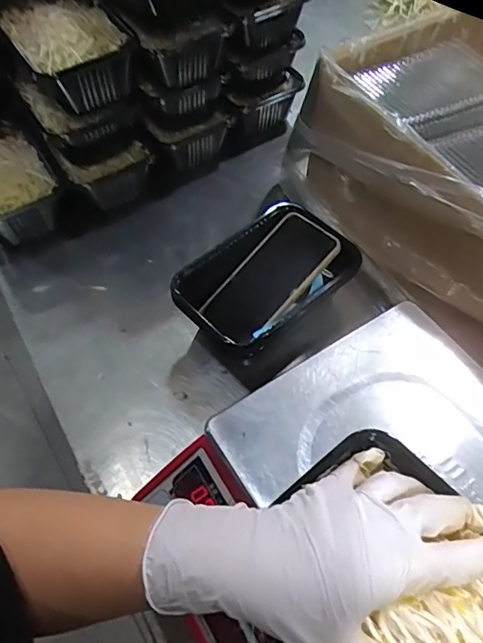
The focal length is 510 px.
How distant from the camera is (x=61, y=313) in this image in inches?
24.37

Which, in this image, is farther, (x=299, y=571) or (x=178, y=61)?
(x=178, y=61)

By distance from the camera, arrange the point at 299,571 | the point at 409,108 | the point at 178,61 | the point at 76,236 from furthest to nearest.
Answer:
1. the point at 76,236
2. the point at 178,61
3. the point at 409,108
4. the point at 299,571

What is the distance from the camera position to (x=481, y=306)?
0.425 meters

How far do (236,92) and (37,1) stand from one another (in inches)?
9.98

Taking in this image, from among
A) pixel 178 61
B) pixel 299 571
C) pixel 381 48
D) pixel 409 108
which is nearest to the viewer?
pixel 299 571

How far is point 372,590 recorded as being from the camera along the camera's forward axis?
0.786 ft

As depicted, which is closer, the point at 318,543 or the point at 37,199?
the point at 318,543

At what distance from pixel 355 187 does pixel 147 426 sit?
1.061 ft

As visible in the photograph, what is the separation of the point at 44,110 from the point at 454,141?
0.448 meters

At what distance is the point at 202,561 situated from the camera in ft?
0.801

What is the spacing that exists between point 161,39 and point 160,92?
6.4cm

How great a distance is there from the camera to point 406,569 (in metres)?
0.243

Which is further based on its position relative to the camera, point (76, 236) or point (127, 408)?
point (76, 236)

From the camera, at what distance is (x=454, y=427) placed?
1.274 feet

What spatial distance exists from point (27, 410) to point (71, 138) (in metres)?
0.897

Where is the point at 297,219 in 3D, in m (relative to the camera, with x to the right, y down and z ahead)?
(0.061, -0.111, 0.558)

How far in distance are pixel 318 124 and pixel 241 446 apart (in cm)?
34.5

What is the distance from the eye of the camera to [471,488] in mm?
361

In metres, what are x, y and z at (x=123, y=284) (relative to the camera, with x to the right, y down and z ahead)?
(-0.146, -0.045, 0.630)

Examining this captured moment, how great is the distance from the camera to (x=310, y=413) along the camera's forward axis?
40.1 cm

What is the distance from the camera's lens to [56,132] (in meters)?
0.577

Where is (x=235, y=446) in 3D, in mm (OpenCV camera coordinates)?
(-4, 97, 392)
